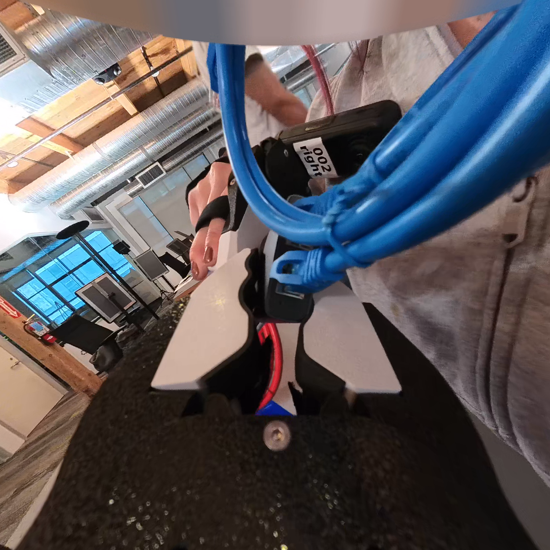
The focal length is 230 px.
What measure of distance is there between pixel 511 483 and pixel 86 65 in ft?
10.333

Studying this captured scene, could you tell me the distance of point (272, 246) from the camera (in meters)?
0.110

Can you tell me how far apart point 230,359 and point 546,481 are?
176 mm

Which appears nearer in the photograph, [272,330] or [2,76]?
[272,330]

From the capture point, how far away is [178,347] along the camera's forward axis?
0.240 ft

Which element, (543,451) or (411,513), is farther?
(543,451)

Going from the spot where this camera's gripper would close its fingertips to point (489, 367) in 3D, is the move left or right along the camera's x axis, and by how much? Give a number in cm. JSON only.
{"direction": "right", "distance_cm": 10.6}

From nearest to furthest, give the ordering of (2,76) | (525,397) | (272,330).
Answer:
1. (525,397)
2. (272,330)
3. (2,76)

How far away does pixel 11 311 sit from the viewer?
2.699m

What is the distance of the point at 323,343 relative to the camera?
0.246 feet

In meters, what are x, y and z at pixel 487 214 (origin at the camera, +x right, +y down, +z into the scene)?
(0.089, -0.025, 0.096)

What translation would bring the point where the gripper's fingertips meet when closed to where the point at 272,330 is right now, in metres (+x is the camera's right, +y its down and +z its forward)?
(-0.003, 0.072, 0.117)

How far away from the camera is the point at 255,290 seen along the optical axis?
0.111 metres

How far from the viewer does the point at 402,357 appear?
7.1cm

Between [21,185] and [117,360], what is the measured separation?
462.8cm

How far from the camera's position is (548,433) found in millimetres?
98

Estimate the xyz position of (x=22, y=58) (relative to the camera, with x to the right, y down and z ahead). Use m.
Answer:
(-1.773, -1.523, 1.622)

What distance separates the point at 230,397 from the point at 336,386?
3.3cm

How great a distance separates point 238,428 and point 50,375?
581.0cm

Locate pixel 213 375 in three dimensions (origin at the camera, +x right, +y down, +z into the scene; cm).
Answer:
(-1.7, 2.8, 6.5)

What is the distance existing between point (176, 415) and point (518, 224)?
0.431 ft

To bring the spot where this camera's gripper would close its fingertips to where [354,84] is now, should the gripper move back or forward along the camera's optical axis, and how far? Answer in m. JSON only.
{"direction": "forward", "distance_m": 0.045}

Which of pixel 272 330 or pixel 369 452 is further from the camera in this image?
pixel 272 330

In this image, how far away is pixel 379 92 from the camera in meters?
0.166

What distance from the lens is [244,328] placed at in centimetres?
8.0

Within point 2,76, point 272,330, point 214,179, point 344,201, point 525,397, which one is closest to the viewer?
point 344,201

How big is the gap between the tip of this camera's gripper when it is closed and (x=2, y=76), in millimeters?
2782
